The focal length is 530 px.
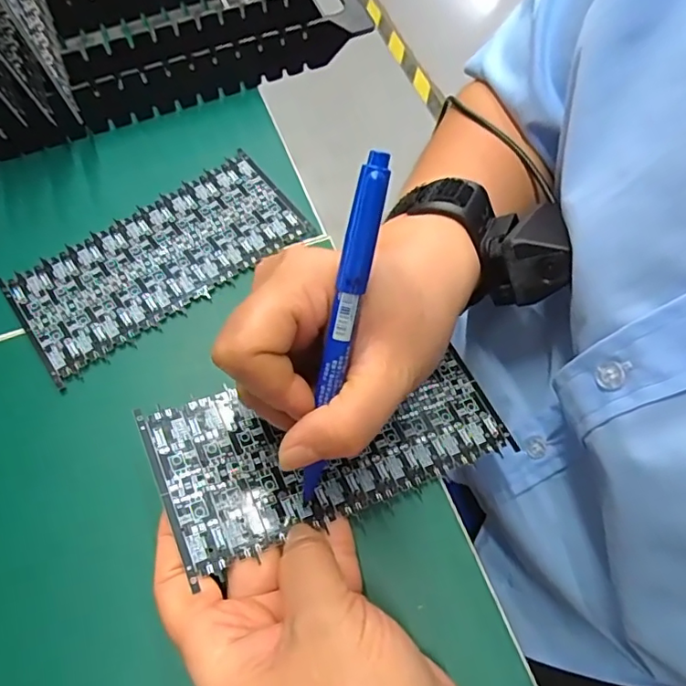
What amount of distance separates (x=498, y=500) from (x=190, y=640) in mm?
210

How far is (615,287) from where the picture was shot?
0.719ft

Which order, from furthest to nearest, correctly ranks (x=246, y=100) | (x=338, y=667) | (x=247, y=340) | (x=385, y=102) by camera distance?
1. (x=385, y=102)
2. (x=246, y=100)
3. (x=247, y=340)
4. (x=338, y=667)

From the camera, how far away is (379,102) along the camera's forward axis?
1.43m

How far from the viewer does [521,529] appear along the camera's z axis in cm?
31.8

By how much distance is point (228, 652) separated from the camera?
172mm

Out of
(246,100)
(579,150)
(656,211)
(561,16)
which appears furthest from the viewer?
(246,100)

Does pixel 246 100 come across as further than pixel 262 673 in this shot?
Yes

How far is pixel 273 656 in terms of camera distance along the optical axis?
168 millimetres

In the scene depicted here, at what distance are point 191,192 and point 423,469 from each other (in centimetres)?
21.3

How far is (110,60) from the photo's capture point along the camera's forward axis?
0.35 meters

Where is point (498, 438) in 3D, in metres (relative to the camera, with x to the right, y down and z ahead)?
(0.076, 0.048, 0.266)

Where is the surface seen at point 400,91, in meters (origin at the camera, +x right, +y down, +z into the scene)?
(0.148, -0.655, 1.448)

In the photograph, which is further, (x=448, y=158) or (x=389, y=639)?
(x=448, y=158)

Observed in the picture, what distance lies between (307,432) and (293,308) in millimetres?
46

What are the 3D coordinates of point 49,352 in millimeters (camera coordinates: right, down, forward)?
(-155, 5, 275)

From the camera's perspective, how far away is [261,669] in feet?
0.54

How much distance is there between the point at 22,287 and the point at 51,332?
0.04 meters

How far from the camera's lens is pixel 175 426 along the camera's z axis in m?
0.23

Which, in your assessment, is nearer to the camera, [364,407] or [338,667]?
[338,667]

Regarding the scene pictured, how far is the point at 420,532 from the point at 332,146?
1224 mm

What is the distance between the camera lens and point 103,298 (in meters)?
0.29

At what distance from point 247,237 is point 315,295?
13.6cm
